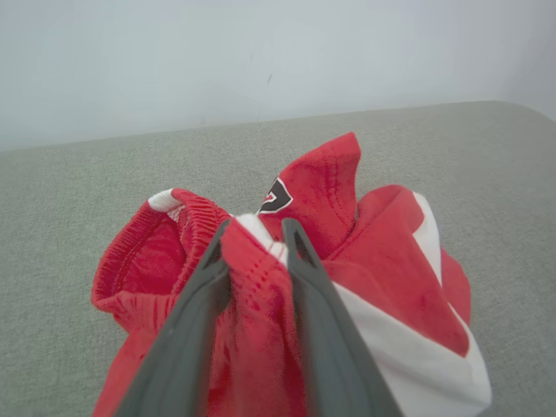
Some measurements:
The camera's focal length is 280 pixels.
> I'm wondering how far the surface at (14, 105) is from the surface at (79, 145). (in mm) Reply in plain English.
The Euclidean distance from the surface at (79, 145) to the surface at (14, 105) measures 190 millimeters.
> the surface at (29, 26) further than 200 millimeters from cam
yes
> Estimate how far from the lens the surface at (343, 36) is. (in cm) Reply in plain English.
The surface at (343, 36) has a depth from the camera of 48.9 centimeters.
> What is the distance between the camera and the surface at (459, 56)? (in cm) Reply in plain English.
The distance from the camera to the surface at (459, 56) is 59.5 centimeters.
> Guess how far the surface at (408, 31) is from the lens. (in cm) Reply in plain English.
The surface at (408, 31) lies at roughly 52.4 centimeters from the camera.
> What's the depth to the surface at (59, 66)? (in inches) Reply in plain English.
Along the camera's viewing axis, the surface at (59, 66) is 14.6 inches out.
